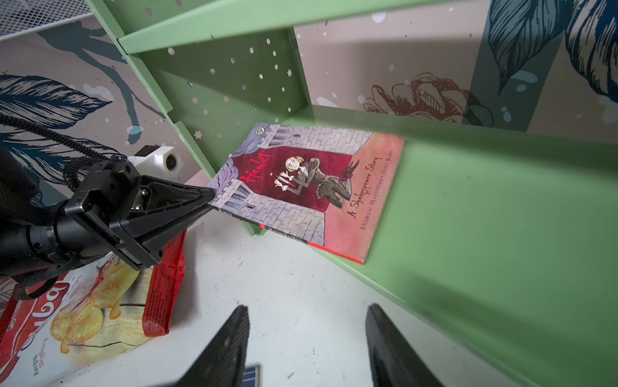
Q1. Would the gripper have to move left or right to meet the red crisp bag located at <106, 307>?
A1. I'd say left.

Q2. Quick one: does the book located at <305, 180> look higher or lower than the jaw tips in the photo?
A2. The book located at <305, 180> is higher in the photo.

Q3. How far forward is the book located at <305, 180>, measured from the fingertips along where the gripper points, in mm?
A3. 138 millimeters ahead.

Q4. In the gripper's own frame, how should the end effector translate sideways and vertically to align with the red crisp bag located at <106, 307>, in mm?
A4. It's 260 millimeters to the left and 160 millimeters down.

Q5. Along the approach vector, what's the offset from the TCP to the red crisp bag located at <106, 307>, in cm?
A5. About 12.2 centimeters along the axis.

